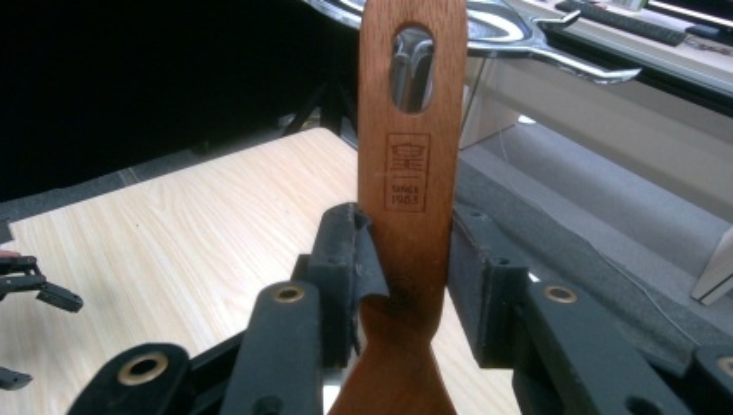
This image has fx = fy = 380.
(1) Tell me the distance from the camera to the spatula handle. No need to be exact.
Solution: In camera coordinates, the spatula handle has a depth of 96 millimetres.
